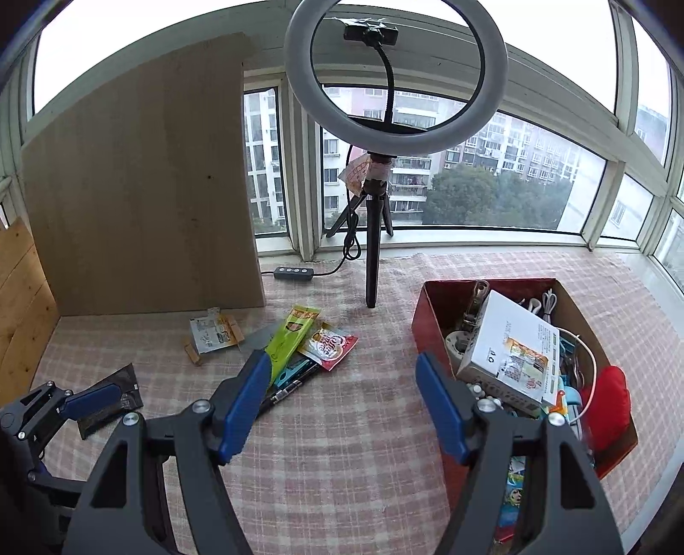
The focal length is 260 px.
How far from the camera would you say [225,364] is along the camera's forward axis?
0.318 metres

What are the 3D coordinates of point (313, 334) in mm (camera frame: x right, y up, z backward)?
(-41, -69, -354)

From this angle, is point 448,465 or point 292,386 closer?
point 448,465

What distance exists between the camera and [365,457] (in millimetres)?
236

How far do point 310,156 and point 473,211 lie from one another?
0.380 metres

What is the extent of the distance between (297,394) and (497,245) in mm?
539

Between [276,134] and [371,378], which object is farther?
[276,134]

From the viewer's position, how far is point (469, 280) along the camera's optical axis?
12.19 inches

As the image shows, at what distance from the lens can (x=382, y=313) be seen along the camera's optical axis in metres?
0.392

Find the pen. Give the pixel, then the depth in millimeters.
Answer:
(287, 391), 287 millimeters

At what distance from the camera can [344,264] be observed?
18.54 inches

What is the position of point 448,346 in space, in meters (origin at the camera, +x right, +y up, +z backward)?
(0.126, -0.073, -0.290)

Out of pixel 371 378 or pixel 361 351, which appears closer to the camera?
pixel 371 378

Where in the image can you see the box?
(432, 308)

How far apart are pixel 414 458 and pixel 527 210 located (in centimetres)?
62.8

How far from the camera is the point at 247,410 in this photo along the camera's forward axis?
0.085 metres

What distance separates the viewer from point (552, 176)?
1.529 feet

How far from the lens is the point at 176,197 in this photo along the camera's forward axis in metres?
0.292

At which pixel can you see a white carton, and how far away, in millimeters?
(509, 359), 222 millimeters

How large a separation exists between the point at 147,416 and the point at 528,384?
17.77 inches
